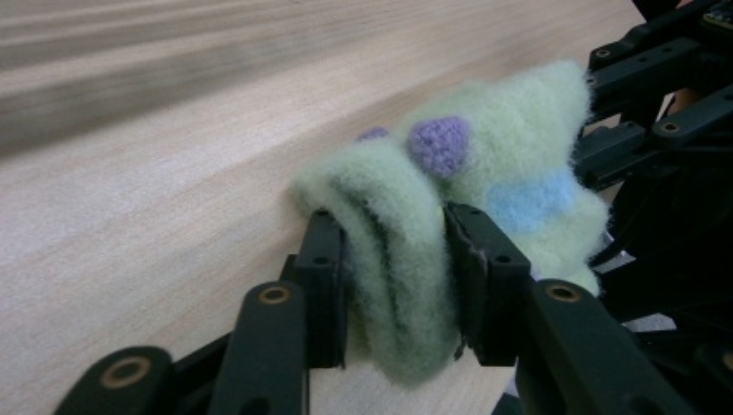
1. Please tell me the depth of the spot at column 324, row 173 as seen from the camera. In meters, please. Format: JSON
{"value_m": 0.092}
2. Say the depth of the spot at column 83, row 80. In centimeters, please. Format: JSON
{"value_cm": 9.4}
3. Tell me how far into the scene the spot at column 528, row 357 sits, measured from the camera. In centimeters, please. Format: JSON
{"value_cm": 6.8}
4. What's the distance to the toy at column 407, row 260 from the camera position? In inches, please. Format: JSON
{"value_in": 3.4}
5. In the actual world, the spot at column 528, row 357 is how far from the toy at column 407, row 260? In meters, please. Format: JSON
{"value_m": 0.031}
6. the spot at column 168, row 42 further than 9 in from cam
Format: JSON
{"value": false}
